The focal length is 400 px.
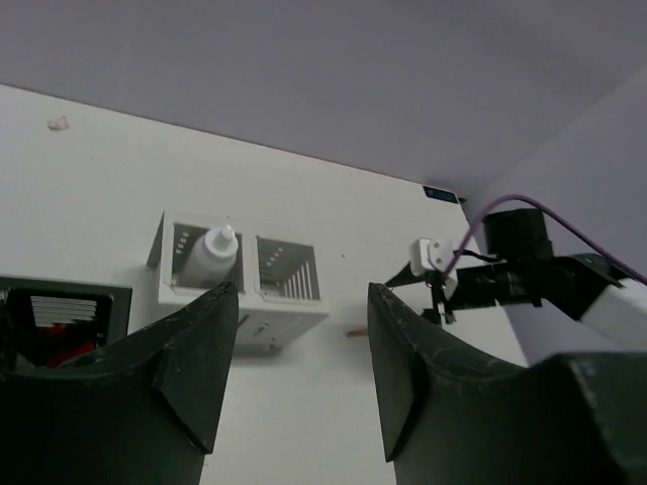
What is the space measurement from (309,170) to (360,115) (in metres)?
0.14

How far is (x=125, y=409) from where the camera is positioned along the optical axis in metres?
0.07

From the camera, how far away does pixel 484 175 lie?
0.94 meters

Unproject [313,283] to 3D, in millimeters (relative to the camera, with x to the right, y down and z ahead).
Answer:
(-2, 44, 473)

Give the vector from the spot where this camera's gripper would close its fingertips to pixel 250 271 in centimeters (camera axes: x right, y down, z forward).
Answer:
(-6.6, 1.0, 28.0)

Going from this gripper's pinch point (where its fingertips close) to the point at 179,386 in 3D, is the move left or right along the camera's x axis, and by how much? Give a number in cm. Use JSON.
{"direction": "left", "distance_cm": 2.6}

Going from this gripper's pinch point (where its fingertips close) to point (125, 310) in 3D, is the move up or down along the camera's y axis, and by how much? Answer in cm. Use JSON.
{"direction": "down", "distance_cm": 4.0}

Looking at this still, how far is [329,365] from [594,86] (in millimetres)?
714

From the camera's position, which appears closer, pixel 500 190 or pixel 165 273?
pixel 165 273

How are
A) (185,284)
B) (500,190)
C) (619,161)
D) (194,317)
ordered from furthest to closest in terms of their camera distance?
(500,190) → (619,161) → (185,284) → (194,317)

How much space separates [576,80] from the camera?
0.72m

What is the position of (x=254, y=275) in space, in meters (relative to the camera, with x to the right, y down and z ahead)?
(-0.066, 0.031, 0.429)

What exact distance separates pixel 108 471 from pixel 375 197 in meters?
0.78

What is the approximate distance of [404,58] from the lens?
616mm

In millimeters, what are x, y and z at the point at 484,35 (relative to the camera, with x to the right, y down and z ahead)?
(259, -324, 604)

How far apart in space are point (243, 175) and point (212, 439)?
1.923ft

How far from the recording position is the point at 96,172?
543mm

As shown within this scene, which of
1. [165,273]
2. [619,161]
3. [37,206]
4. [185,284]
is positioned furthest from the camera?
[619,161]

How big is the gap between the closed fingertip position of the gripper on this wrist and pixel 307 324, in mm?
336

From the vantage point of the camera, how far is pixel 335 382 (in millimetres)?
560

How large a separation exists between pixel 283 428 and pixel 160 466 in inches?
17.76

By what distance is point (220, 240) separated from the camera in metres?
0.38

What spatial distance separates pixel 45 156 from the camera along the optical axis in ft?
1.70

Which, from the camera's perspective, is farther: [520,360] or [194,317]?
[520,360]

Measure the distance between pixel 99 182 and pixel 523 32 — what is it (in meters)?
0.67

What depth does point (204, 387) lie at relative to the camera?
108 mm
